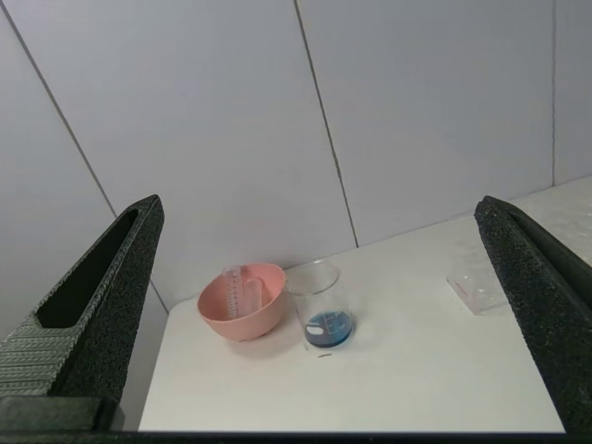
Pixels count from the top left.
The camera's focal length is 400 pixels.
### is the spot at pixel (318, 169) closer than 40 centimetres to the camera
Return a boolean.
False

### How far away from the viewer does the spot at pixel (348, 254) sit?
About 73.6 centimetres from the camera.

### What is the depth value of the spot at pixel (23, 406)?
The depth is 6.0 centimetres.

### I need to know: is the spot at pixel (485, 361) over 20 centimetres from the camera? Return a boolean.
True

